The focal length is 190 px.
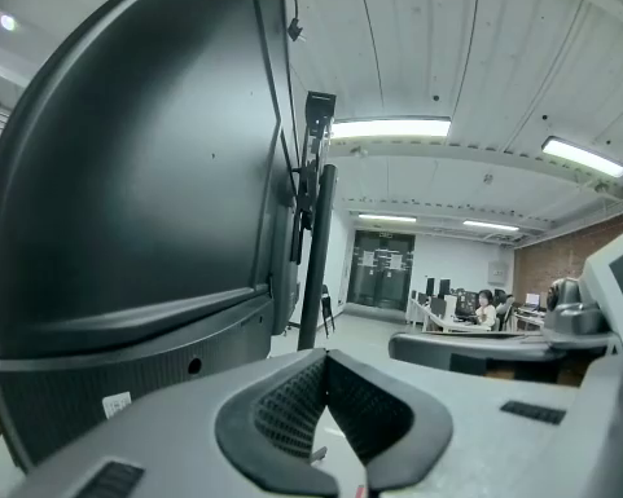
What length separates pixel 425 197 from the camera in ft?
11.272

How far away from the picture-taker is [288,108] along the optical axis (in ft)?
1.398

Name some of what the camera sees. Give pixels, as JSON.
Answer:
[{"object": "cable", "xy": [294, 29]}]

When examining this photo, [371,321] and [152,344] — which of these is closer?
[152,344]

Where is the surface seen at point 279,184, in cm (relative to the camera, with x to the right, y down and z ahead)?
(-7.4, -14.8, 43.4)

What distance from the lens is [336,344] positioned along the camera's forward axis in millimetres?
2947

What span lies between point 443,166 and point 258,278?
3.077m

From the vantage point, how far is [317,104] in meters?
0.687

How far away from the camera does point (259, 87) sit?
22.6 cm

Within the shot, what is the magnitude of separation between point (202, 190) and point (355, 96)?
6.927 ft

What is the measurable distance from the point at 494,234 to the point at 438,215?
1935 millimetres

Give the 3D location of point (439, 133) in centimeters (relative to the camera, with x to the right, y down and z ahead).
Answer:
(107.0, -99.8, 133.7)

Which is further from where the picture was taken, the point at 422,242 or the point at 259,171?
the point at 422,242

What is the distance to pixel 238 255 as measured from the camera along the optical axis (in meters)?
0.253

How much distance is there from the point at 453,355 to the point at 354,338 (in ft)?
12.163

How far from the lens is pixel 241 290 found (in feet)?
0.871

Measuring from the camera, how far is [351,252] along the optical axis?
5.056m

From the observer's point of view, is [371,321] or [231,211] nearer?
[231,211]
